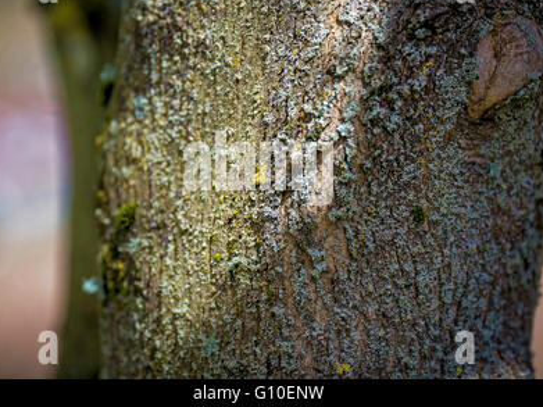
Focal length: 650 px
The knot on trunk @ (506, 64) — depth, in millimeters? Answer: It's roughly 343 millimeters from the lens.
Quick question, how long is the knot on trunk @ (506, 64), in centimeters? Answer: 6.0 centimeters, roughly.
